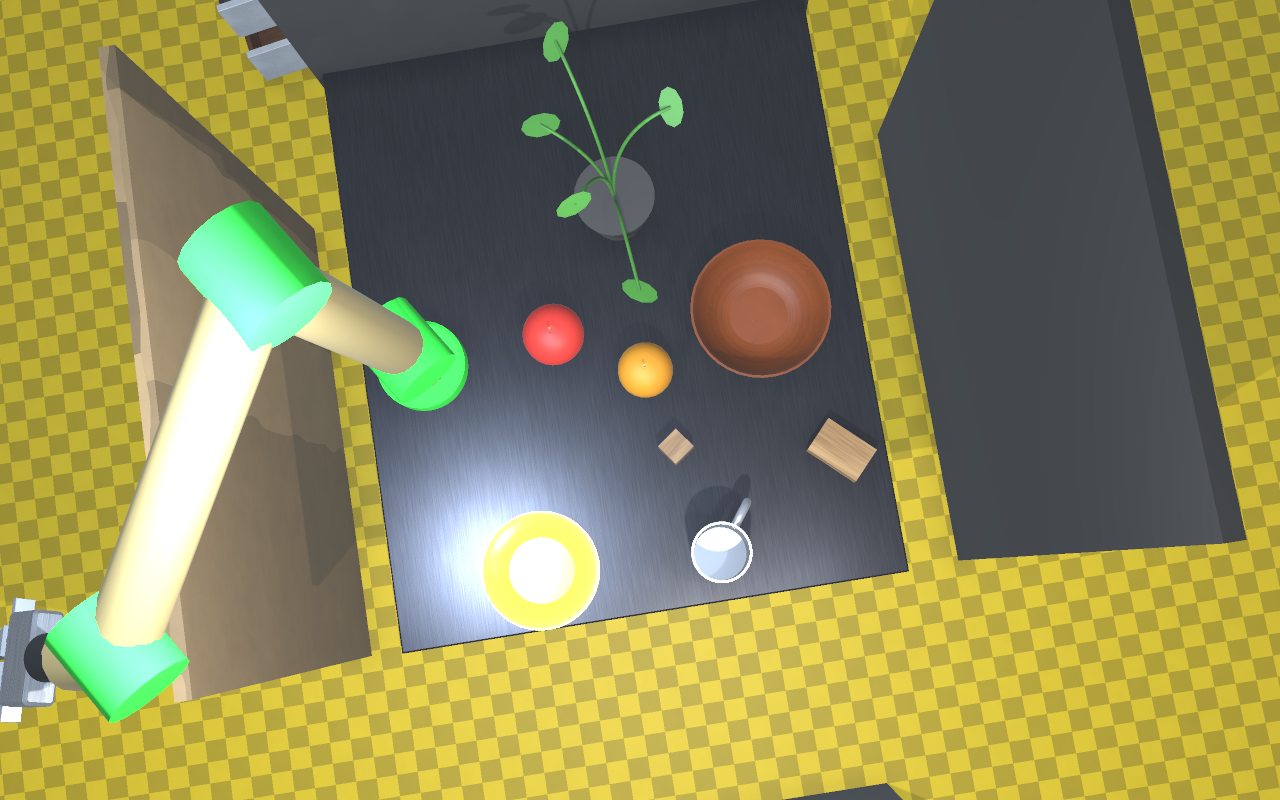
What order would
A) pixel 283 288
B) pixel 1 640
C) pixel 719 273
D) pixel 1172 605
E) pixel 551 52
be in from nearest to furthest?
pixel 283 288 → pixel 1 640 → pixel 551 52 → pixel 719 273 → pixel 1172 605

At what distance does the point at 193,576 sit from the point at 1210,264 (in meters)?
1.783

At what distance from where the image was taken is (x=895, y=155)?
2.389 m

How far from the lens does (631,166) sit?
1.677m

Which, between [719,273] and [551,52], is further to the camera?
[719,273]

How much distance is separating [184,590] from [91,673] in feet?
1.331

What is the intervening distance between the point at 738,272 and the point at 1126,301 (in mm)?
510

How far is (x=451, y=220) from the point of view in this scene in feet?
5.792

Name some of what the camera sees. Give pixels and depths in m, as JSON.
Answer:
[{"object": "cube", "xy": [676, 447], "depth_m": 1.690}, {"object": "mug", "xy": [723, 549], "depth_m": 1.699}]

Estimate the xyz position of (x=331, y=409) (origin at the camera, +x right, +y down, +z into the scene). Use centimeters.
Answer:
(-53.2, 1.6, 244.1)

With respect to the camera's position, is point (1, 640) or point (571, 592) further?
point (571, 592)

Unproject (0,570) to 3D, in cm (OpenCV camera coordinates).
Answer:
(-112.0, 29.9, 248.2)

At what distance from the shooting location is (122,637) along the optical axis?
46.91 inches

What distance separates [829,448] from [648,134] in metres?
0.452

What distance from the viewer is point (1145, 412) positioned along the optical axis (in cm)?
135.8

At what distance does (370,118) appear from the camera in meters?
1.786

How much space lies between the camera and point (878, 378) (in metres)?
2.468

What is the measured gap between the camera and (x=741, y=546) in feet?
5.571
